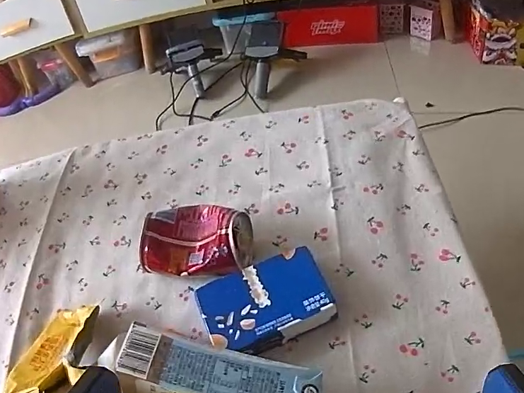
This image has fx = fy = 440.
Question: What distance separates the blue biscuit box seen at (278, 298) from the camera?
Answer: 0.30 meters

